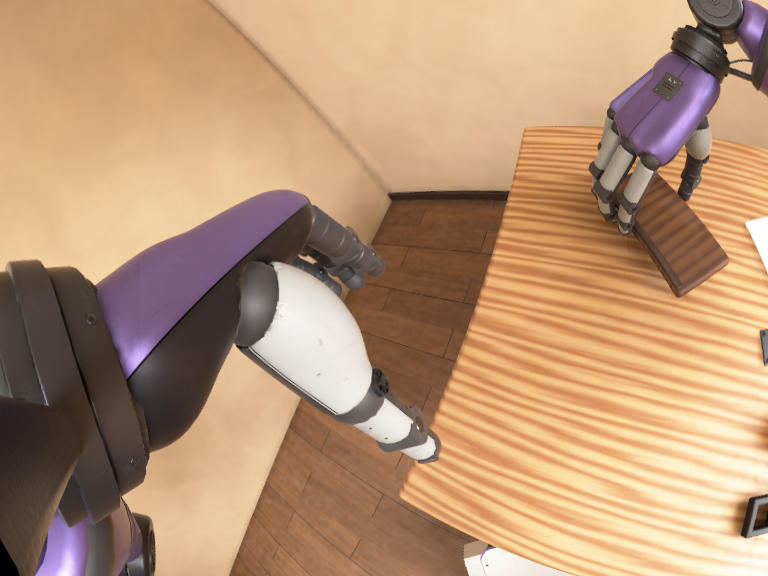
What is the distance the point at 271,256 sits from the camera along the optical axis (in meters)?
0.141

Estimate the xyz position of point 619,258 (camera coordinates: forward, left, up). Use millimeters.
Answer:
(433, -410, 51)

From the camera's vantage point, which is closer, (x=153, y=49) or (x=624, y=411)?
(x=624, y=411)

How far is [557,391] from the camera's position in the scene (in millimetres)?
410

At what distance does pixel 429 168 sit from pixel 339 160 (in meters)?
0.517

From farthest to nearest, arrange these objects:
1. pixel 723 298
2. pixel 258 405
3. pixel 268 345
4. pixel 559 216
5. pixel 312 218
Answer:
pixel 258 405, pixel 559 216, pixel 723 298, pixel 312 218, pixel 268 345

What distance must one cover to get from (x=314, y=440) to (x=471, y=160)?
1692 millimetres

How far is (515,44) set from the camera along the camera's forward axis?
2.500 ft

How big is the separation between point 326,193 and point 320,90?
573 millimetres

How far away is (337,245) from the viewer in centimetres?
25.3

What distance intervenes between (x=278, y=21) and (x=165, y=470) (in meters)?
2.169

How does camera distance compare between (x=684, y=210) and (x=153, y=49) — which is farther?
(x=153, y=49)

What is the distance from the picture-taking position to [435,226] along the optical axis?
5.782 ft

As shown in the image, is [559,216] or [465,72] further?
[465,72]

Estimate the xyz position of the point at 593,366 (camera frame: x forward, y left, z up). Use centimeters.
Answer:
(39.3, -32.2, -12.1)

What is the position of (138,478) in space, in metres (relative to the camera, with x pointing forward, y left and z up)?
(0.064, 0.078, -0.060)

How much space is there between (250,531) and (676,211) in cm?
243.0

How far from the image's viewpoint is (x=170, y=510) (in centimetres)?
108.4

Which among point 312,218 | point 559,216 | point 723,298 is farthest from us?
point 559,216

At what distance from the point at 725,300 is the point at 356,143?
1.774 m

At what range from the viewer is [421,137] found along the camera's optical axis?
1.425m

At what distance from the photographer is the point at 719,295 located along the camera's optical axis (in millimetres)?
295

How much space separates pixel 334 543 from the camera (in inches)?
46.41
